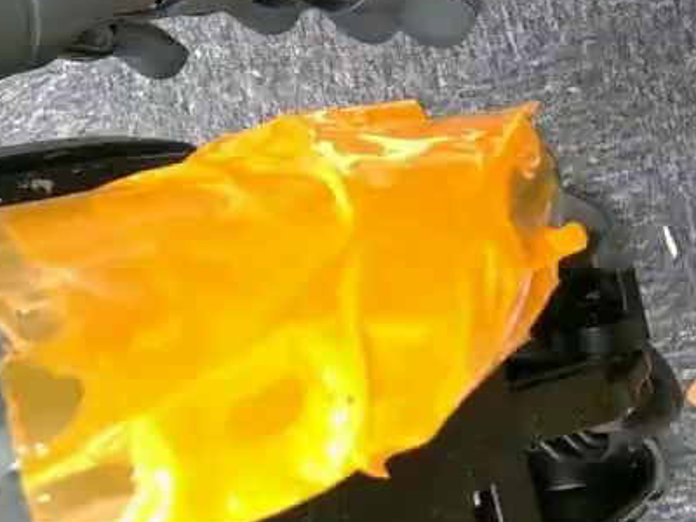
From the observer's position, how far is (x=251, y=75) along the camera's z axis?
0.645m

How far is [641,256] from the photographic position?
1.831 feet

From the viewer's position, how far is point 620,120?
549 millimetres

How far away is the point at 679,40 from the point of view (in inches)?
20.80

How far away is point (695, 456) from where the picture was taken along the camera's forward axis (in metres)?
0.567

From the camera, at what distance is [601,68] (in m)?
0.548

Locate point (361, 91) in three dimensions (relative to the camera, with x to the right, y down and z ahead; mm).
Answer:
(10, -140, 612)

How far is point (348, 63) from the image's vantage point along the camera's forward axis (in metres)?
0.613

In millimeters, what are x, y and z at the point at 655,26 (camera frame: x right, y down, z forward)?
(214, -165, 532)

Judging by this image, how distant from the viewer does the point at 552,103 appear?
56.3cm

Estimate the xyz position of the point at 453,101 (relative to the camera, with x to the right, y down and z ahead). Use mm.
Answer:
(81, -125, 588)

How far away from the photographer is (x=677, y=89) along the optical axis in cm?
53.3
